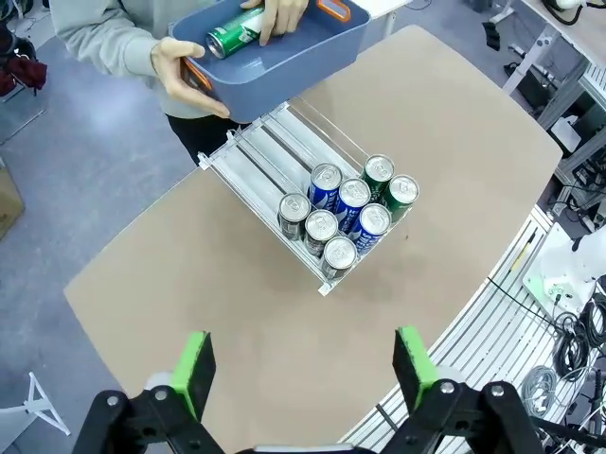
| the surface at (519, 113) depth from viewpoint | 31 in |
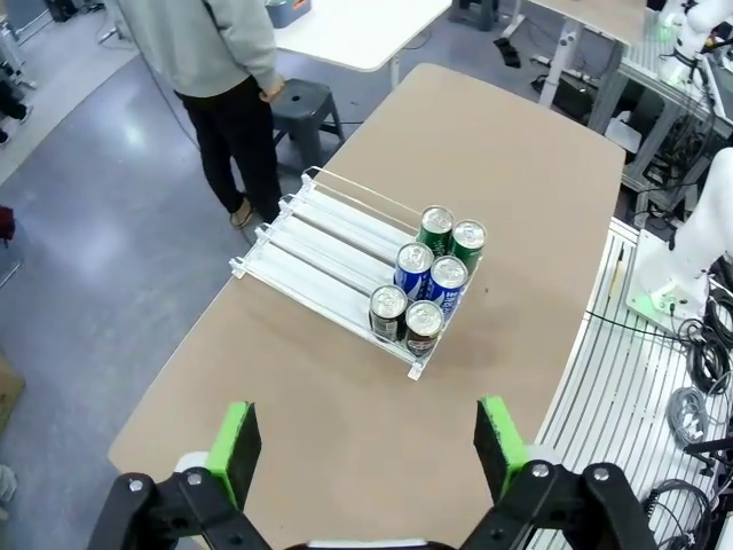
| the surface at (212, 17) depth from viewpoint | 32 in |
